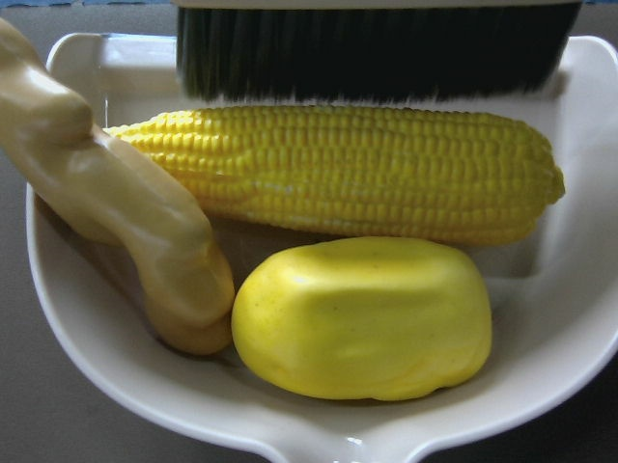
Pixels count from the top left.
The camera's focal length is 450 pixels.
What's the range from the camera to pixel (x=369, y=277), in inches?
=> It's roughly 5.6 inches from the lens.
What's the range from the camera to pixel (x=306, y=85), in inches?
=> It's roughly 7.3 inches from the lens.
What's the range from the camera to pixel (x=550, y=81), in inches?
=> It's roughly 8.1 inches from the lens.
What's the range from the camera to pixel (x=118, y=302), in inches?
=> It's roughly 6.7 inches from the lens.
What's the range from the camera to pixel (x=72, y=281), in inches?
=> It's roughly 6.3 inches from the lens.
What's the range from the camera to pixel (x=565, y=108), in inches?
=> It's roughly 8.0 inches from the lens.
